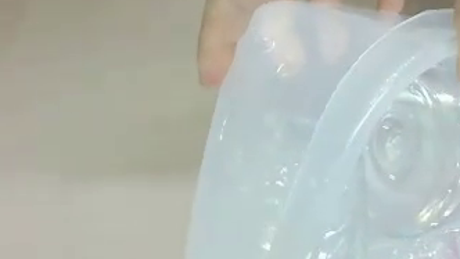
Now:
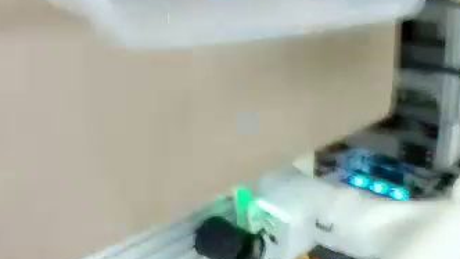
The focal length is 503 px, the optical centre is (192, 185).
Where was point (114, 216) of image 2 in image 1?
out of view
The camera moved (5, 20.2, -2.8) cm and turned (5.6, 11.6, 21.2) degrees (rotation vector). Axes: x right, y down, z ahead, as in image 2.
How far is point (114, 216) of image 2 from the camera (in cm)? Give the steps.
In image 1: out of view, so can't triangulate
Estimated depth ~ 57.5 cm
